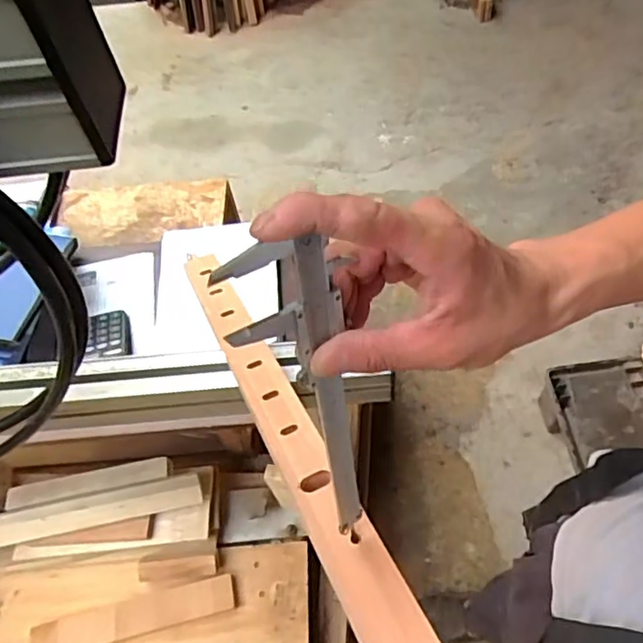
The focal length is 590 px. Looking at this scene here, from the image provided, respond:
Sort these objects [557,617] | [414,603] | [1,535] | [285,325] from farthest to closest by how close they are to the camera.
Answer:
1. [1,535]
2. [557,617]
3. [414,603]
4. [285,325]

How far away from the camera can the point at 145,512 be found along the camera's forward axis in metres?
1.122

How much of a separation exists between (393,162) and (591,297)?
6.524ft

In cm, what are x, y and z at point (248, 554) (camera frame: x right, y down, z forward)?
(-13.4, 44.2, 113.1)

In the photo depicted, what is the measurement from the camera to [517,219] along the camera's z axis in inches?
79.37

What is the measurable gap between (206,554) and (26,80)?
41.31 inches

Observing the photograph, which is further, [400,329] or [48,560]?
[48,560]

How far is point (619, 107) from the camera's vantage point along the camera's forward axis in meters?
2.206

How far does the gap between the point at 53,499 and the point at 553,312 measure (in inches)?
41.76

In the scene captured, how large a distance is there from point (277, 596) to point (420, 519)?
45.0 cm

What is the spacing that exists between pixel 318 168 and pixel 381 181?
280mm

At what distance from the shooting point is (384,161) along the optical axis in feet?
7.313

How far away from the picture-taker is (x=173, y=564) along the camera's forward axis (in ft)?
3.604

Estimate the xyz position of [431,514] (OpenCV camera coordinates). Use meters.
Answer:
(0.267, 0.463, 1.392)

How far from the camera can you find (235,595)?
109.2 centimetres

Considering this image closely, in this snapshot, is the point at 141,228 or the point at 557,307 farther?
the point at 141,228

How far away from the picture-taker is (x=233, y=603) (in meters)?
1.083

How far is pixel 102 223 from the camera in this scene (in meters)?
1.261

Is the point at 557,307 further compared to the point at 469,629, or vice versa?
the point at 469,629

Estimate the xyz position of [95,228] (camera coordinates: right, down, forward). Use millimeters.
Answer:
(-459, -191, 1251)

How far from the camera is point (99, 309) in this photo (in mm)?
1101

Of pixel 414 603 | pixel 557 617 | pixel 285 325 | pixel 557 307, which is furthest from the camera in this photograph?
pixel 557 617

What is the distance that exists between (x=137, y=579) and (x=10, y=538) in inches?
9.34
